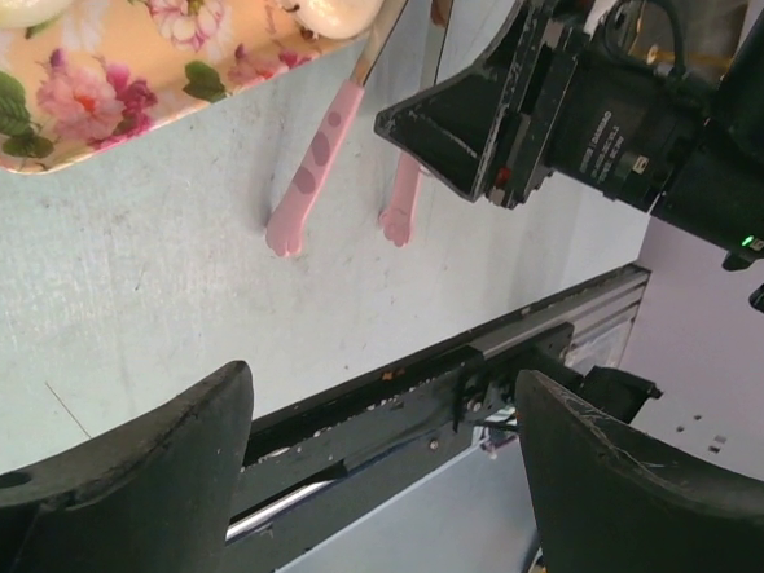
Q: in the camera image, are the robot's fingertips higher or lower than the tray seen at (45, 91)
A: lower
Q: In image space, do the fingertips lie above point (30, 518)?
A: yes
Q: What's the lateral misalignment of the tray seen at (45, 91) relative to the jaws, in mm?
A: 131 to the left
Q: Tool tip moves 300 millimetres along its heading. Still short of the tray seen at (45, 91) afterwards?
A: no
